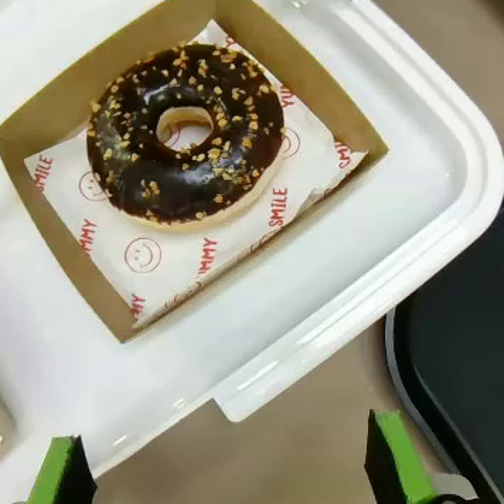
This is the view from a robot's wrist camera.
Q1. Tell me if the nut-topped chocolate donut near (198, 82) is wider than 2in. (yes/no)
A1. Yes

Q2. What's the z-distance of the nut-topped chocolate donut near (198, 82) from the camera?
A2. Relative to the camera, the nut-topped chocolate donut near (198, 82) sits at a depth of 8.7in.

